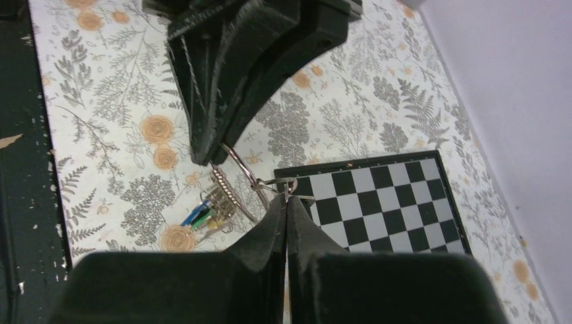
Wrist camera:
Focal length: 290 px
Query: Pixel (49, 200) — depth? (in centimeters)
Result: 31.9
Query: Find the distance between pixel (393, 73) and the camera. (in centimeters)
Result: 56.9
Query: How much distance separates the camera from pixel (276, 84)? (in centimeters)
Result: 16.6
